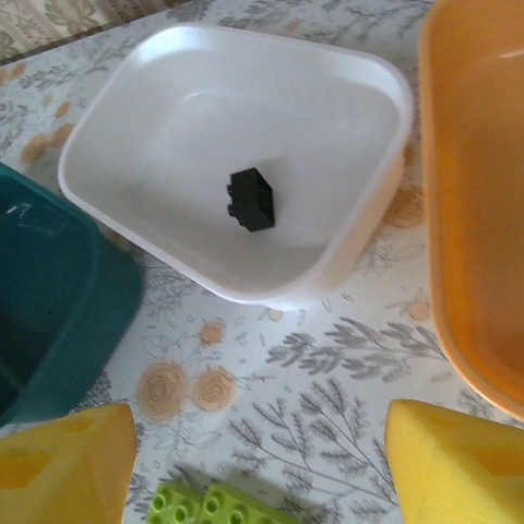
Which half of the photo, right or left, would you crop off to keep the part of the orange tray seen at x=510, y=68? left
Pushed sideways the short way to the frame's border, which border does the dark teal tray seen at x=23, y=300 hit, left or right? left
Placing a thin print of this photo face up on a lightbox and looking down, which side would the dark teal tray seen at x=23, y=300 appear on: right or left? left
